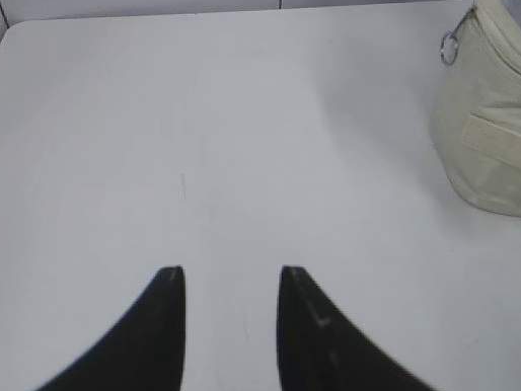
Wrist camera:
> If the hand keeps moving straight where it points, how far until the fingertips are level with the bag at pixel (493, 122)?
29 cm
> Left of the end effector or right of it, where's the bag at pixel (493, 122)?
right
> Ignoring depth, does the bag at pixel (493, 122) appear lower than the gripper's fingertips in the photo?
no
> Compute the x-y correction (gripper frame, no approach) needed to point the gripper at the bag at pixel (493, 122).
right 22 cm, down 4 cm
